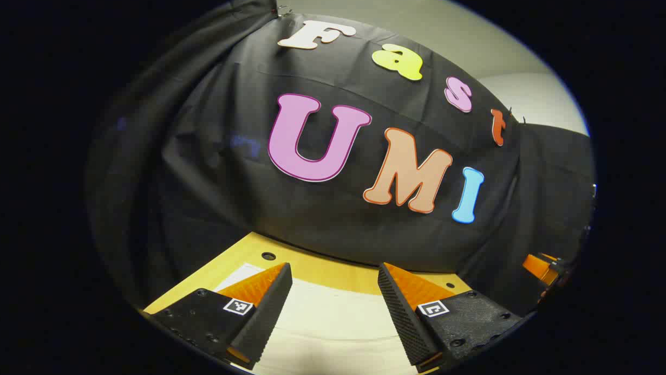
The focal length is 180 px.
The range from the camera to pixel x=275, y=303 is 8.6 centimetres.
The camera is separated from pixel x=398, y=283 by 9.7 centimetres.
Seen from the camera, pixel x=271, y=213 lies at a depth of 57.5 centimetres.
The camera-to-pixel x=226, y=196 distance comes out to 55.0 centimetres.
